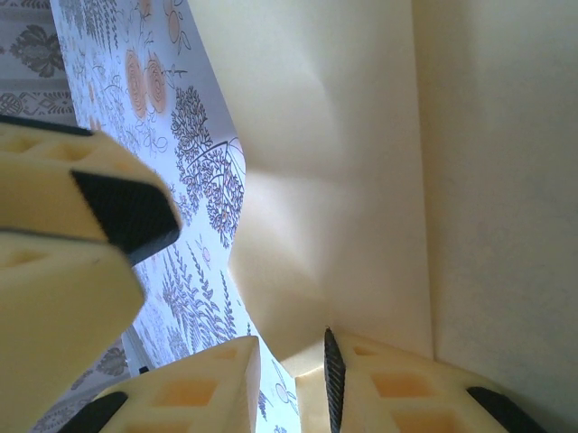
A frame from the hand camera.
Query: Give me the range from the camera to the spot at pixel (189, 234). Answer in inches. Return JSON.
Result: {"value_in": 7.5}
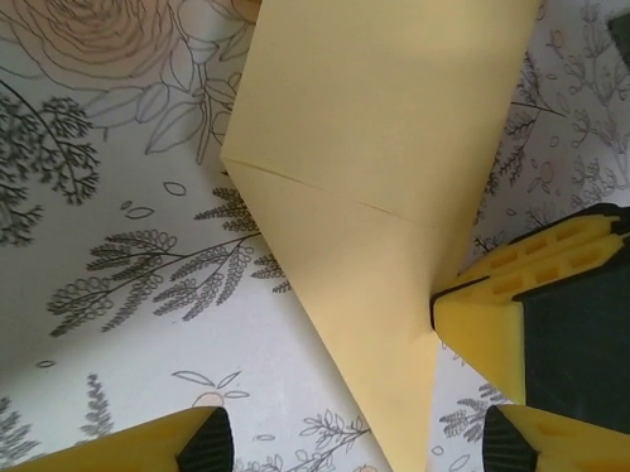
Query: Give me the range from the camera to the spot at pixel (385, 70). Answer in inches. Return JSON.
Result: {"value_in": 5.8}
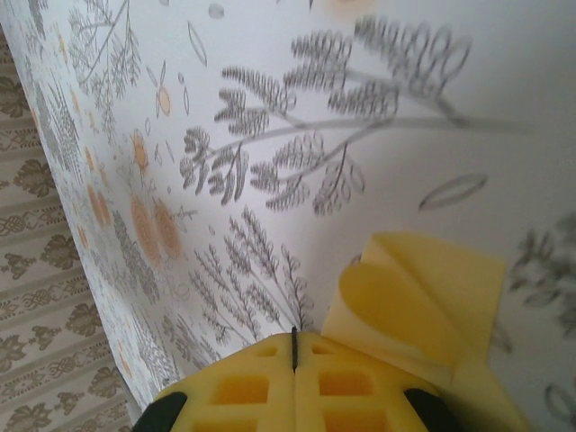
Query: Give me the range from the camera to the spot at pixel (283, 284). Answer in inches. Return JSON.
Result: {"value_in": 3.8}
